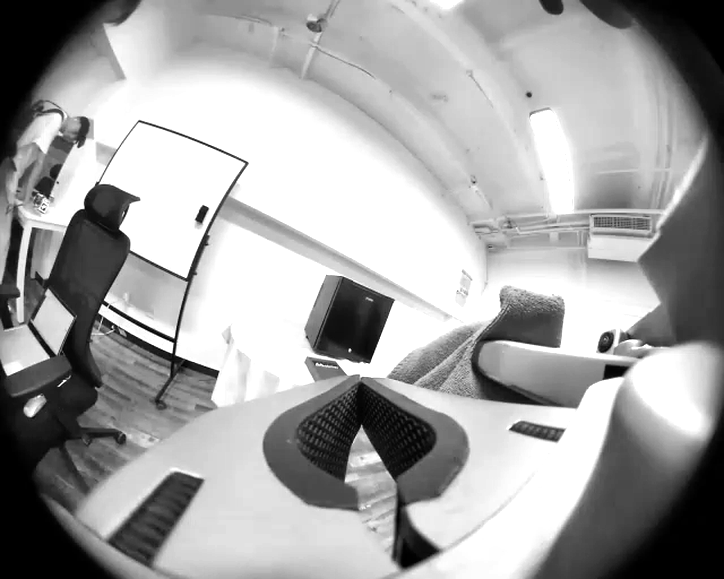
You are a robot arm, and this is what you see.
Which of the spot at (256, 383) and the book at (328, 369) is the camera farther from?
The book at (328, 369)
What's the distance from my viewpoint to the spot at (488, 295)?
2.72 metres
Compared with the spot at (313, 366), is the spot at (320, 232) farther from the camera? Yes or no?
Yes
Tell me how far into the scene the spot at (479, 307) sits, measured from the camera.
2.80 metres
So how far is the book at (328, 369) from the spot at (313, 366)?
0.07 metres
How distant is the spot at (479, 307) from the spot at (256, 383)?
3.43 metres
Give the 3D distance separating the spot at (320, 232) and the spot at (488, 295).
3.06 metres
